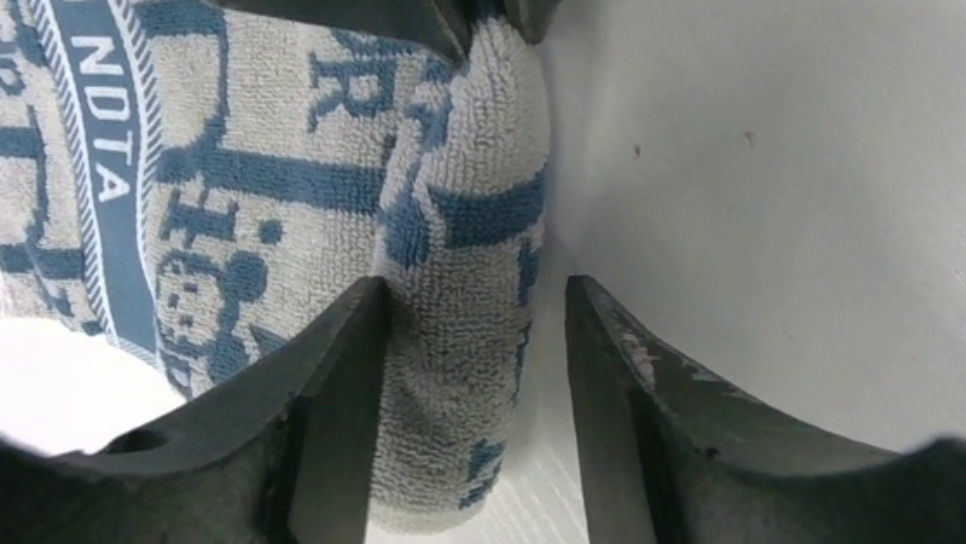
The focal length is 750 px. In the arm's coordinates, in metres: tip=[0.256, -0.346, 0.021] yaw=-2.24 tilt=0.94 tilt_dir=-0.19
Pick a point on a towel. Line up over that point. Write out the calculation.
Towel: pixel (222, 158)
Where the gripper would land: (476, 293)
Offset right in the picture ≈ -0.072 m
Offset up in the picture ≈ 0.027 m
Picture right, in the arm's axes = (cos(yaw), sin(yaw)) = (cos(-2.24), sin(-2.24)) = (-0.620, -0.784)
Picture up, in the arm's axes = (-sin(yaw), cos(yaw)) = (0.784, -0.620)
Move = offset right × picture right + offset up × picture up = -0.072 × (-0.620, -0.784) + 0.027 × (0.784, -0.620) = (0.066, 0.040) m
New position = tip + move = (0.256, -0.346) + (0.066, 0.040) = (0.322, -0.306) m
Distance to move = √(0.066² + 0.040²) = 0.077 m
Lined up already (within 0.02 m)? 0.077 ≥ 0.02, so no
